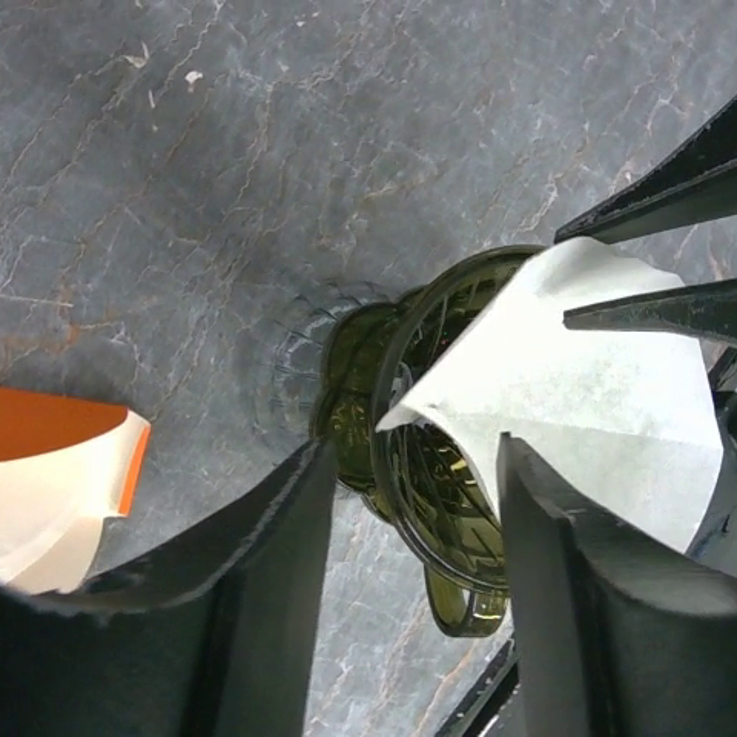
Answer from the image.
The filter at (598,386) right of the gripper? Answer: Yep.
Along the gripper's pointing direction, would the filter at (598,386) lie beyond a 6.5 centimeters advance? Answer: Nope.
